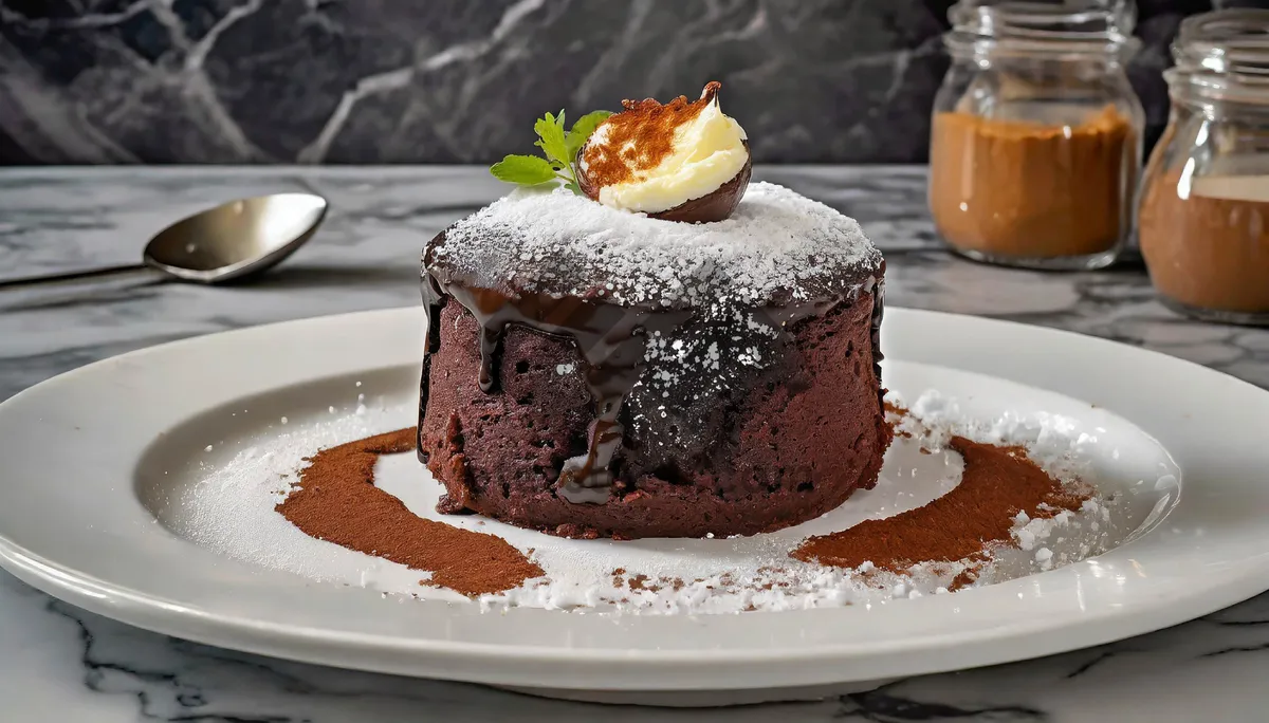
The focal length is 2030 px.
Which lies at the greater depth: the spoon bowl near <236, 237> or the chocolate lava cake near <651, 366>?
The spoon bowl.
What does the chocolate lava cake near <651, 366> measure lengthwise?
Approximately 7.7 cm.
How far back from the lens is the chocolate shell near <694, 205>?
Approximately 35.0 cm.
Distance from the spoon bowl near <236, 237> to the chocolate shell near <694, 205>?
Approximately 21.0 cm.
